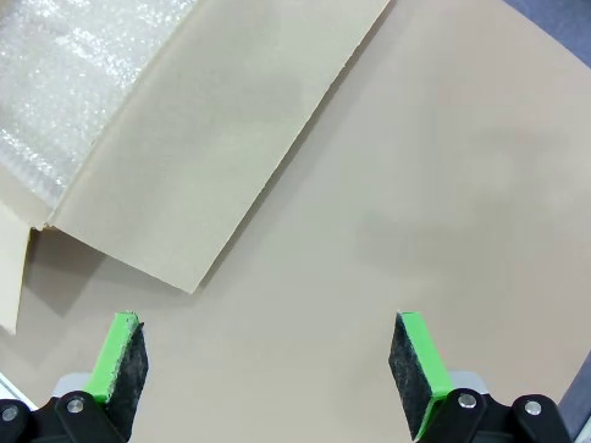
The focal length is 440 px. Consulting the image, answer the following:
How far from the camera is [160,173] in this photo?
0.284 meters

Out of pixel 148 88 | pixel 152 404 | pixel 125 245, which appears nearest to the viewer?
pixel 148 88

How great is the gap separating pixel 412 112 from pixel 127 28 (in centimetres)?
27.8

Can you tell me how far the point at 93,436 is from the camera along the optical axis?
7.8 centimetres

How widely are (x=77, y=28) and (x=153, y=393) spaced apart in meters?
0.355

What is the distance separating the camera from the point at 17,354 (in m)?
0.364

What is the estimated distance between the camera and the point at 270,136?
32.5cm

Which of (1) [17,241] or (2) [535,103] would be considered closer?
(1) [17,241]

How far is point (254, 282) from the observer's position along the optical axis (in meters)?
0.365

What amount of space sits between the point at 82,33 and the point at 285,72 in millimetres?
224

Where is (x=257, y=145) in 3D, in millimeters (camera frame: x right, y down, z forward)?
(-28, -55, 321)

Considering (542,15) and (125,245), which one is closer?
(125,245)

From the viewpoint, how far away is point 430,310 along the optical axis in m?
0.362

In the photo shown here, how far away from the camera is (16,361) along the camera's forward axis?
14.33 inches

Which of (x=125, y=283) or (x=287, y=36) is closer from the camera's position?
(x=287, y=36)

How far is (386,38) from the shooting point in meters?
0.377

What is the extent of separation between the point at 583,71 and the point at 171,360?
0.492 m

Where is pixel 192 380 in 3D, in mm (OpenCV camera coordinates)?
(-90, 138, 361)

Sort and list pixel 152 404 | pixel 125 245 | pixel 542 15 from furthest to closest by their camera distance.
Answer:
1. pixel 542 15
2. pixel 152 404
3. pixel 125 245

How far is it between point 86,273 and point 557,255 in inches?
17.09

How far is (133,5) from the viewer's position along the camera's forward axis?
0.375 m

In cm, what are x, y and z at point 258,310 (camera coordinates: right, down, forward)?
(-3.1, 7.4, 36.4)

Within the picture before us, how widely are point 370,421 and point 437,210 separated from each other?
0.194 meters
